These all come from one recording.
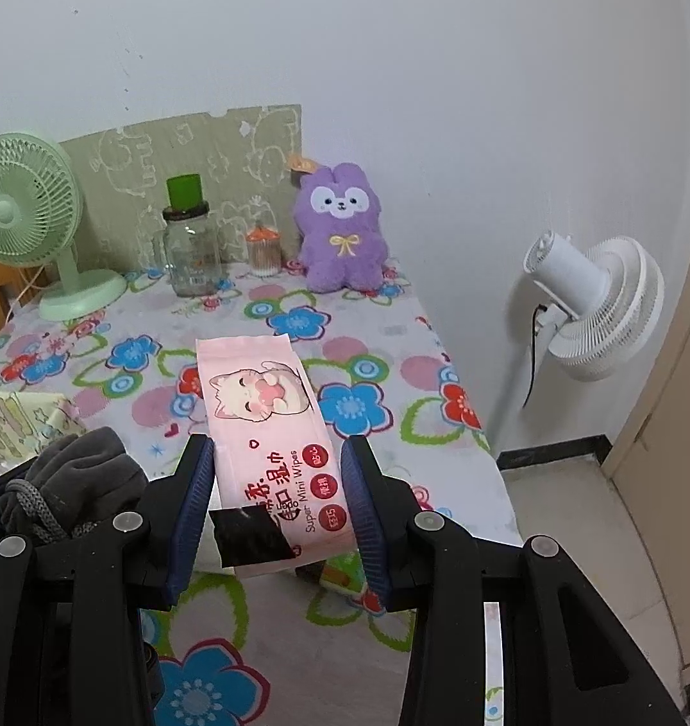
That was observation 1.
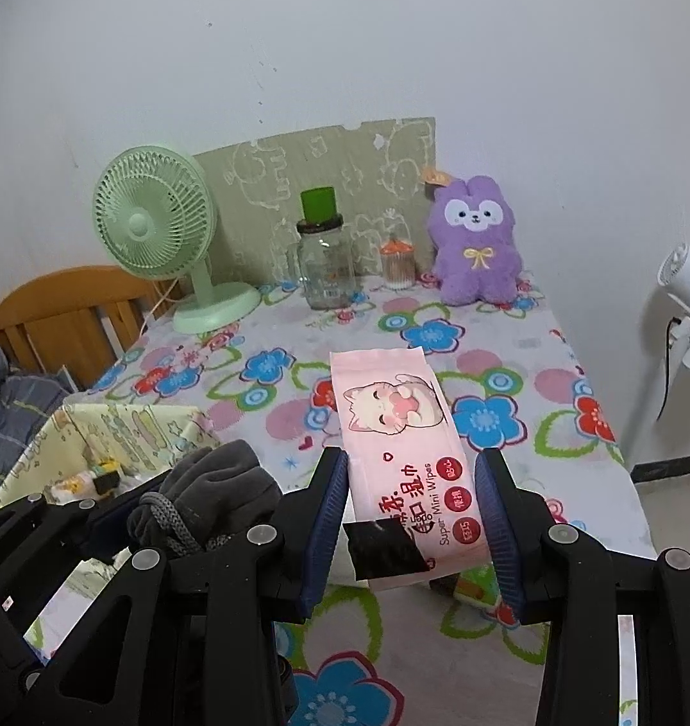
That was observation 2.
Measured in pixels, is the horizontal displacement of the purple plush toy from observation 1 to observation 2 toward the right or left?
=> right
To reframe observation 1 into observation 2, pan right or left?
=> left
